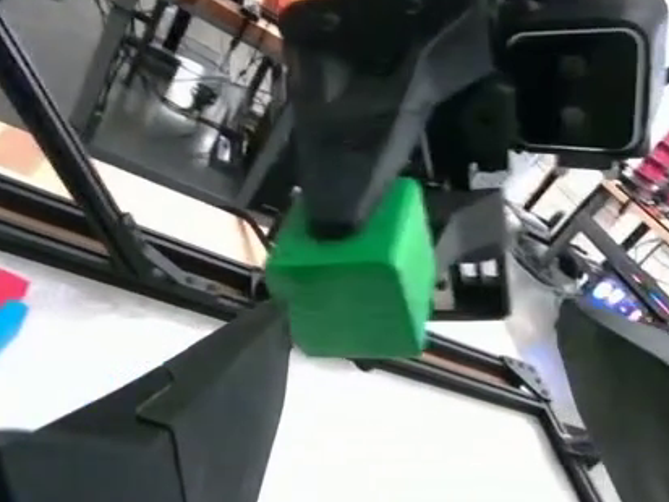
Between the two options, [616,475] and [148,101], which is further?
[148,101]

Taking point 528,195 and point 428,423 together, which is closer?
point 428,423

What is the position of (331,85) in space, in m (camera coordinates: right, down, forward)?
(-0.001, -0.046, 0.146)

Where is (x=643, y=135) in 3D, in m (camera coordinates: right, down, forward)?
(0.103, -0.038, 0.165)

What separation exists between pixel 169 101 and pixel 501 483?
2.299m

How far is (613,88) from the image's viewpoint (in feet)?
0.530

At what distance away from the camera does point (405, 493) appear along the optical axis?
1.501 ft

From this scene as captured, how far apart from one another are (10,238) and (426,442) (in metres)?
0.416

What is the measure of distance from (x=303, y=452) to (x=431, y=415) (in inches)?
6.99

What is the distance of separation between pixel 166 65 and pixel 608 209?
3.134 m

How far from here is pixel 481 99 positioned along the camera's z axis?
175 millimetres

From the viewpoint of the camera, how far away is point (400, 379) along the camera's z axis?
0.580 meters

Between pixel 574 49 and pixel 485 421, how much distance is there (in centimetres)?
51.7

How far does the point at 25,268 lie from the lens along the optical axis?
0.438 meters

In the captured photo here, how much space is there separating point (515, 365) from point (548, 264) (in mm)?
3430

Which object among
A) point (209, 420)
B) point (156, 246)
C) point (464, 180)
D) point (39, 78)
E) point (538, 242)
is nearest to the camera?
point (209, 420)

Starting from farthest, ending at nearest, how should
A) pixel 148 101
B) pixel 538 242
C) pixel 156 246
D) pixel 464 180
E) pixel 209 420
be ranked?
pixel 538 242, pixel 148 101, pixel 156 246, pixel 464 180, pixel 209 420

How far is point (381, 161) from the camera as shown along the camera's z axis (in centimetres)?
11.9

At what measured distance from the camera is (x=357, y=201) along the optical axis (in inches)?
4.40

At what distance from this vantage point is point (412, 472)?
479mm

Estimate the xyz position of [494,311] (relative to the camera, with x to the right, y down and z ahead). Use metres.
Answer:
(0.067, 0.025, 0.213)

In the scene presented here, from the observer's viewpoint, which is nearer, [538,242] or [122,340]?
[122,340]

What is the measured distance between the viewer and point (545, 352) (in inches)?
109.95
